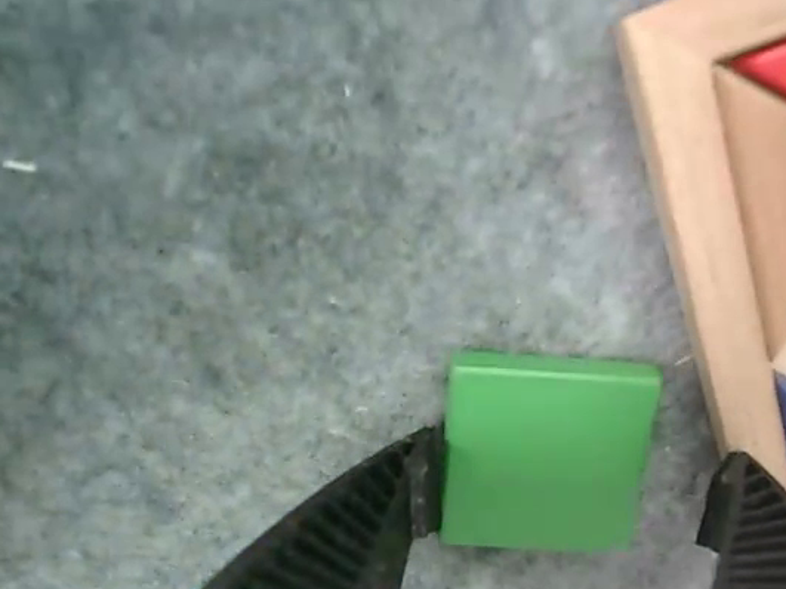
Q: Say the depth of the green square. Measure in cm.
A: 12.4cm.
Q: How wide does the green square measure in cm?
A: 3.7cm.
Q: Now find how far the wooden tray located at [689, 197] is from the green square located at [548, 458]. Measure in cm.
A: 5.2cm.
